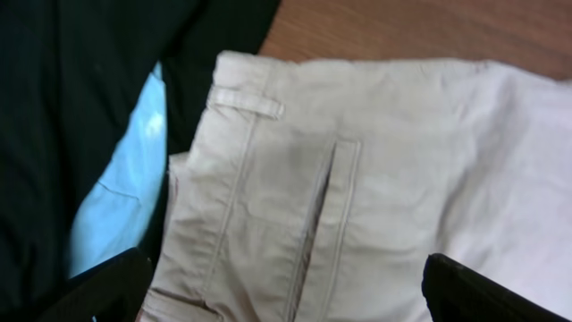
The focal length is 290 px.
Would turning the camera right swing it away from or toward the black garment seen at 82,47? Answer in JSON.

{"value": "away from"}

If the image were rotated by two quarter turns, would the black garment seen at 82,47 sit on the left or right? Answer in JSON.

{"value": "right"}

